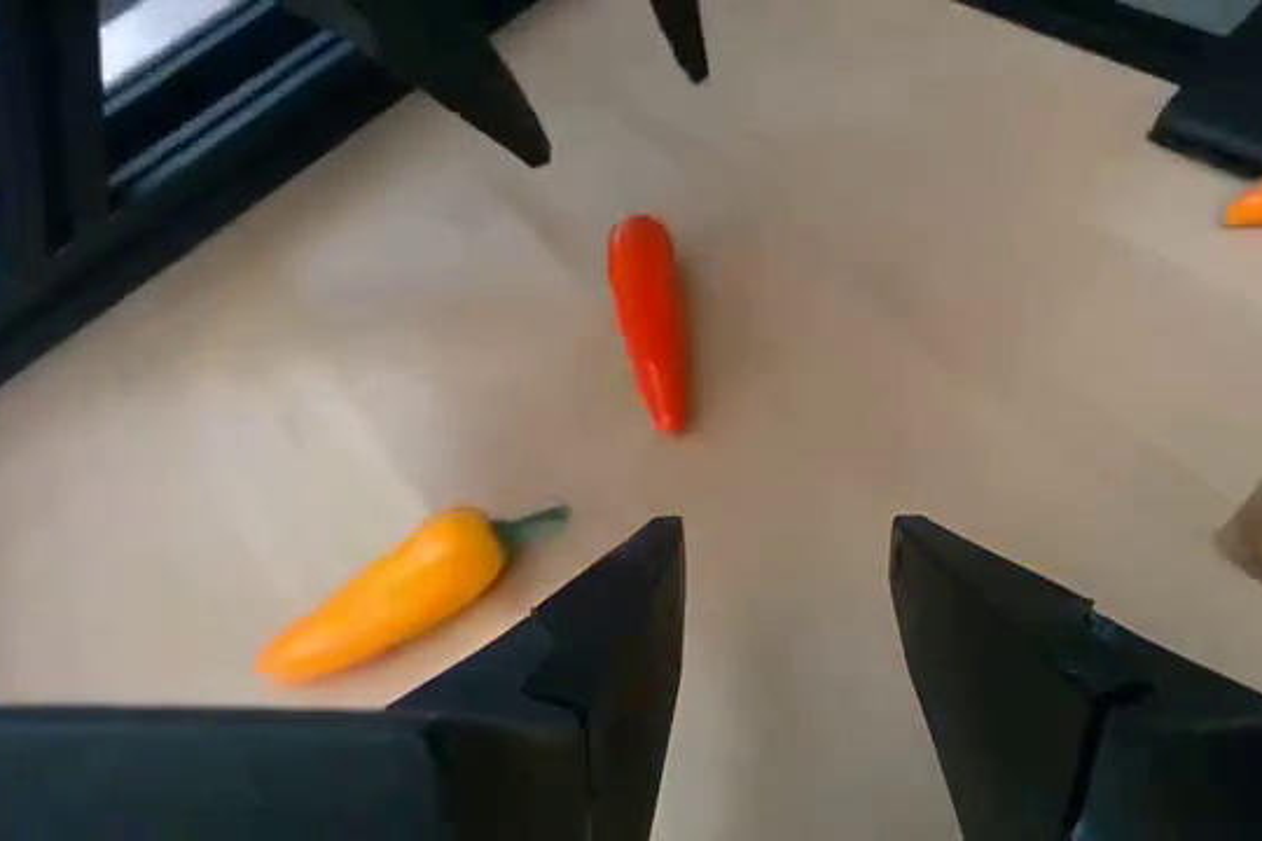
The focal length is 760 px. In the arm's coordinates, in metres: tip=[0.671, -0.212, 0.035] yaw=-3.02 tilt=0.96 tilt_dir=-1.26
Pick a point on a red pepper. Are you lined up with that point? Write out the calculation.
Red pepper: pixel (648, 316)
Where the gripper would land if it went straight down: (825, 618)
Error right in the picture ~ -0.030 m
Error up in the picture ~ 0.063 m
Picture right, in the arm's axes = (cos(yaw), sin(yaw)) = (cos(-3.02), sin(-3.02)) = (-0.993, -0.121)
Picture up, in the arm's axes = (-sin(yaw), cos(yaw)) = (0.121, -0.993)
Move = error right * picture right + error up * picture up = -0.030 * (-0.993, -0.121) + 0.063 * (0.121, -0.993) = (0.037, -0.059) m
Goal = tip + move = (0.671, -0.212) + (0.037, -0.059) = (0.708, -0.271) m
Length of the move = sqrt(0.037**2 + (-0.059)**2) = 0.070 m
Lined up (within 0.02 m)? 0.070 >= 0.02, so no
